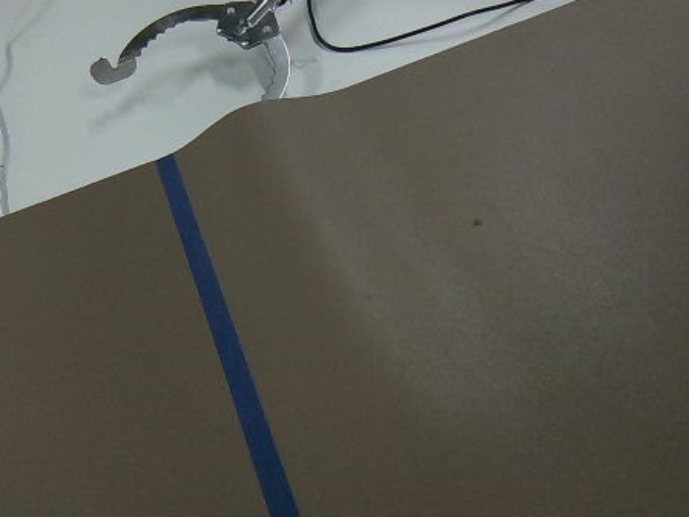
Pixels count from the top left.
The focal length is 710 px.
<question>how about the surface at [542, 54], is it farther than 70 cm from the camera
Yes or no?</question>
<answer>No.</answer>
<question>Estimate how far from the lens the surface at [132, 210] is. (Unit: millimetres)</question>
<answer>355 mm.</answer>
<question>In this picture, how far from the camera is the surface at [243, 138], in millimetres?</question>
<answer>370 mm.</answer>
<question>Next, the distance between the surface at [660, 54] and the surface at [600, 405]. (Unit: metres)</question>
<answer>0.203 m.</answer>
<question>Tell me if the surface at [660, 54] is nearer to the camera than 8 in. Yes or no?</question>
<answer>No.</answer>
